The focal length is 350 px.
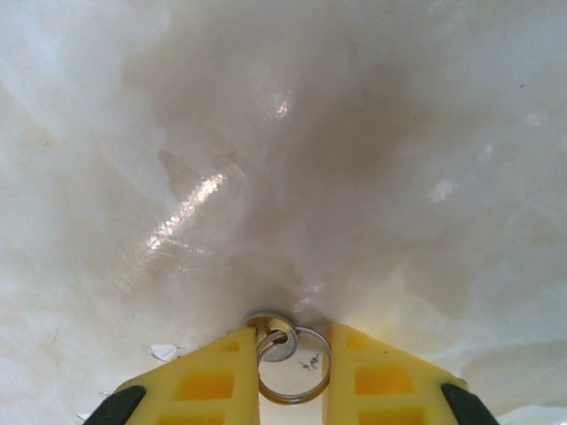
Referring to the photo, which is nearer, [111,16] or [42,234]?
[111,16]

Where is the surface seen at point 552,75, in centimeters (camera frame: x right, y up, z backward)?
(4.9, 2.6, -6.3)

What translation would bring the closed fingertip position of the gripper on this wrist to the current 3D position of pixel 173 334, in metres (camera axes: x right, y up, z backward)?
(-0.032, 0.001, -0.006)

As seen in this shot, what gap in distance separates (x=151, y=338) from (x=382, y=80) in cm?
9.2

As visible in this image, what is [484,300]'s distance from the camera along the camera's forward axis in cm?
8.4

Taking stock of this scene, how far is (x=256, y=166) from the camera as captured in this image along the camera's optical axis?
0.076 m

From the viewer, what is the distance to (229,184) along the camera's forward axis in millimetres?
79

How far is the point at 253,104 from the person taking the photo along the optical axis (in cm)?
7.1

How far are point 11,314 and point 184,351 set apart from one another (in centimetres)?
5.4

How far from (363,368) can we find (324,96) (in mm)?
56

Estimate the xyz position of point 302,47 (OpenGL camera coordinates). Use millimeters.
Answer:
(4, 32, -66)

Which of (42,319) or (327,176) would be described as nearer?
(327,176)

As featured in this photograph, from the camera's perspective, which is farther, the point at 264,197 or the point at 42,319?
the point at 42,319

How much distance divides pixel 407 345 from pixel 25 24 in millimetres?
114

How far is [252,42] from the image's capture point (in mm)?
66

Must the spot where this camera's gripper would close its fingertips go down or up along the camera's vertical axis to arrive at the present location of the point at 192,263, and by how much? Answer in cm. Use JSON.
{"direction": "up", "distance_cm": 2.3}

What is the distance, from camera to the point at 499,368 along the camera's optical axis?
9.1cm

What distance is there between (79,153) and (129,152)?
0.013 m

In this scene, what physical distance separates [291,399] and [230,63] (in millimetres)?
86

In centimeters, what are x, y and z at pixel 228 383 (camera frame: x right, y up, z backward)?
(-1.1, -3.4, -7.1)

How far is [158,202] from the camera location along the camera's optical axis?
8.3cm

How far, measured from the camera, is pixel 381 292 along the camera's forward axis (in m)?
0.086

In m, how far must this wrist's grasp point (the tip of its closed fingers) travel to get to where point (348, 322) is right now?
0.018

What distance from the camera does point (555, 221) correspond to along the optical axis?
0.074 meters

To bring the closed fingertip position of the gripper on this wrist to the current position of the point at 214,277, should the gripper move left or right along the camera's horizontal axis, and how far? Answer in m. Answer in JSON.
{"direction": "left", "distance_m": 0.018}
